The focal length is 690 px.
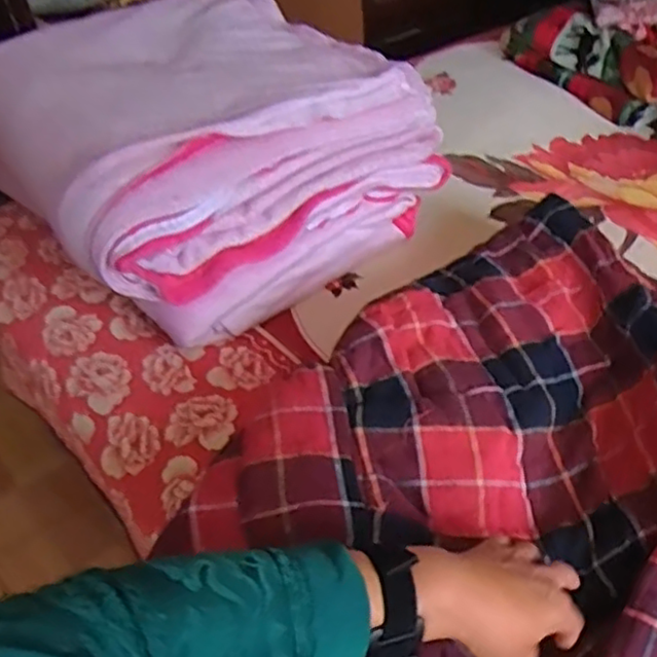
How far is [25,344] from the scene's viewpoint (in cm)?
88.0

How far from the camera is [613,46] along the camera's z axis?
118.8cm

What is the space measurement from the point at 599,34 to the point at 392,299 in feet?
2.65

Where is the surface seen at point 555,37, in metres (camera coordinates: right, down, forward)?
(0.416, -0.524, 1.262)

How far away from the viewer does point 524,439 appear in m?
0.60

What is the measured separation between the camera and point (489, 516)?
1.864ft

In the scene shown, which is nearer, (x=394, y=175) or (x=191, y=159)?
(x=191, y=159)

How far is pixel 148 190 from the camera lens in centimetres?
71.7

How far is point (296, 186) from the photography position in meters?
0.79

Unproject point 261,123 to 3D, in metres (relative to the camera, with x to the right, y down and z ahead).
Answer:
(-0.065, -0.210, 0.759)

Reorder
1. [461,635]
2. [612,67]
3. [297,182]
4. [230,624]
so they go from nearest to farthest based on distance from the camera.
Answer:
[230,624], [461,635], [297,182], [612,67]

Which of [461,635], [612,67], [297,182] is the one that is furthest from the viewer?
[612,67]

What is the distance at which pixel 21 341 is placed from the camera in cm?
87.6

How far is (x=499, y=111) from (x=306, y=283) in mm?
589

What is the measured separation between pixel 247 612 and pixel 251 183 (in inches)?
20.40

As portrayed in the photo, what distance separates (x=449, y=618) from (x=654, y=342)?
1.320 feet

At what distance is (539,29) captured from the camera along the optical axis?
127.3cm

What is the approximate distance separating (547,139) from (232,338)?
66.7cm

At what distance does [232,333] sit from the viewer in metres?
0.83

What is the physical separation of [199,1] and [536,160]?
535 millimetres

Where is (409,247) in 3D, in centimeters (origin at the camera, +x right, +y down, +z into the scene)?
(11.4, -10.9, 94.8)

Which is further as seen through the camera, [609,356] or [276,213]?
[276,213]

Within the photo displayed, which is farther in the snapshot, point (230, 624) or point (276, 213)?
point (276, 213)
